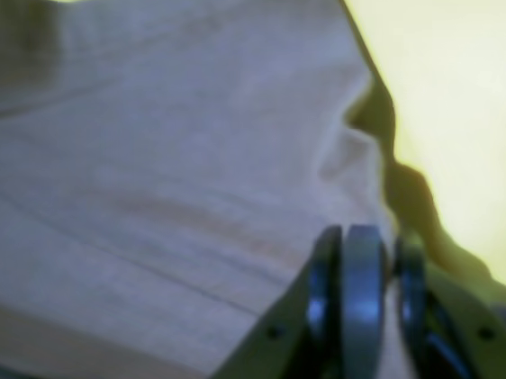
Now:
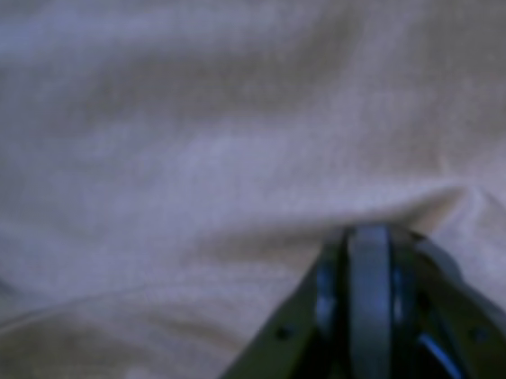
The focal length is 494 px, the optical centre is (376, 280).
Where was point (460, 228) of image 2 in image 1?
out of view
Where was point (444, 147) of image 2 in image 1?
out of view
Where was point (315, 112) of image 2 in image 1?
[57, 353]
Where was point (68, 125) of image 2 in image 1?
out of view
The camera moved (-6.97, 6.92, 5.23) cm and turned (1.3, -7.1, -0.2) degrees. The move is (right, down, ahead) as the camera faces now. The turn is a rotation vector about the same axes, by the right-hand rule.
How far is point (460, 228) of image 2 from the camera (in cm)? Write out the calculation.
Same point in image 1: out of view, so can't triangulate
Depth ≈ 11.2 cm
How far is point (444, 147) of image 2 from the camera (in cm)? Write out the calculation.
Same point in image 1: out of view, so can't triangulate
Depth ≈ 11.3 cm
